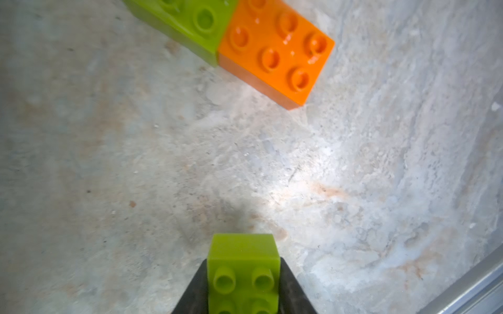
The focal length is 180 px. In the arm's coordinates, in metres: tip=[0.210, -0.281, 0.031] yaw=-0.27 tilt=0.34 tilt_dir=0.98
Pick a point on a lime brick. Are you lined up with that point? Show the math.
Lime brick: pixel (243, 274)
Going straight down, the gripper lands at: (244, 263)
Error right in the image: about -0.003 m
Error up in the image: about 0.010 m (measured parallel to the ground, though from here the point appears below the landing spot)
Image right, in the arm's axes = (cos(yaw), sin(yaw)) = (cos(-0.27), sin(-0.27)) = (0.964, -0.267)
Image up, in the arm's axes = (-sin(yaw), cos(yaw)) = (0.267, 0.964)
Move = error right * image right + error up * image up = -0.003 * (0.964, -0.267) + 0.010 * (0.267, 0.964) = (0.000, 0.010) m
New position = tip + move = (0.210, -0.281) + (0.000, 0.010) = (0.210, -0.271) m
Distance to move = sqrt(0.000^2 + 0.010^2) = 0.010 m
Lined up (within 0.02 m)? 0.010 < 0.02, so yes
